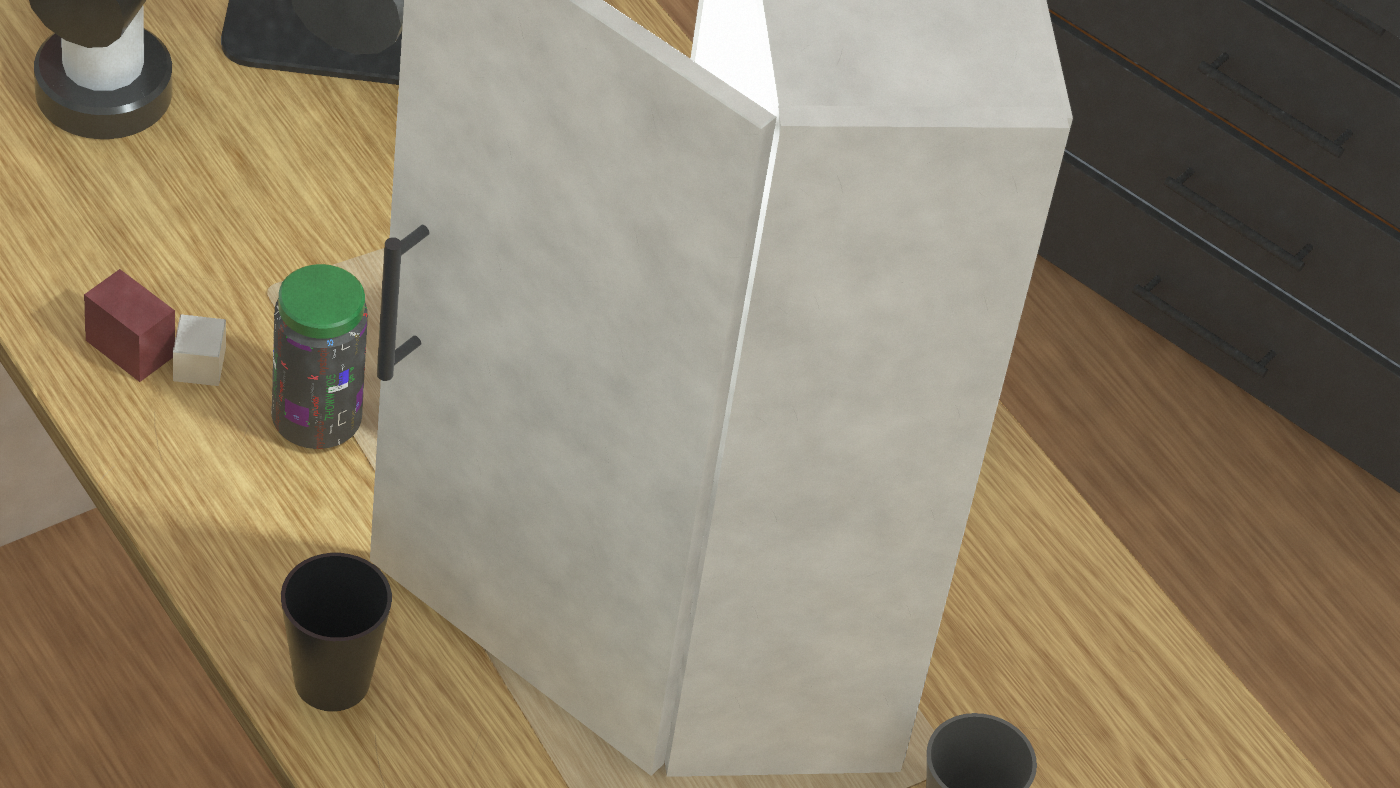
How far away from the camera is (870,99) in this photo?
2.047 m

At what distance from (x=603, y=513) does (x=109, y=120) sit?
0.679 m

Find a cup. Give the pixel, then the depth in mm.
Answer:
(334, 627), 2532 mm

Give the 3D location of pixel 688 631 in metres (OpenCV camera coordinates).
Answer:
(-0.008, 0.157, 2.400)

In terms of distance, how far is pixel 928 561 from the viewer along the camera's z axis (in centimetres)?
234.9

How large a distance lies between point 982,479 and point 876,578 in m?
0.377

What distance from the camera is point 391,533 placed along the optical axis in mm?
2557

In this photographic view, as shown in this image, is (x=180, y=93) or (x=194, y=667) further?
(x=194, y=667)

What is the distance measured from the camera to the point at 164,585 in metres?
2.574

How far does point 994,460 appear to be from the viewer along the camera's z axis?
8.959 ft

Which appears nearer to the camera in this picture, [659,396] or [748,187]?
[748,187]

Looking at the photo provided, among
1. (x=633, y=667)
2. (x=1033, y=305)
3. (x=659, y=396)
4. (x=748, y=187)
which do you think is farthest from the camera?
(x=1033, y=305)

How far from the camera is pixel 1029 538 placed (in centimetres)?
268.6

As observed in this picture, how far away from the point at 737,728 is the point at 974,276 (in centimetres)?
46.8

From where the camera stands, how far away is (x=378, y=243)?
9.206 ft

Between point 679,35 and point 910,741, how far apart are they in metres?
0.714

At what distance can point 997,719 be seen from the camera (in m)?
2.482

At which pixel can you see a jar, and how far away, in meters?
[319,356], 2.579 meters

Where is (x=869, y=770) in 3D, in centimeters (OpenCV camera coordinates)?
(11.8, 26.2, 252.9)
